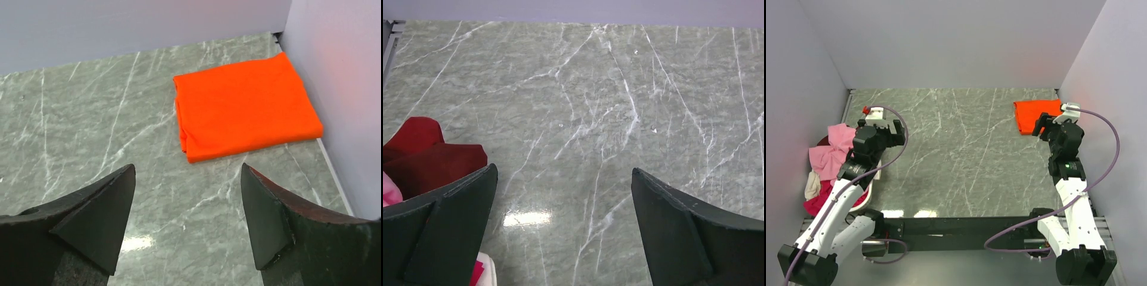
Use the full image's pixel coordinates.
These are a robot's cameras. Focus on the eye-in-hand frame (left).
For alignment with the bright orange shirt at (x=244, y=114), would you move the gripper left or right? Right
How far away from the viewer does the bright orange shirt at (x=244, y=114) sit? Approximately 43.2 cm
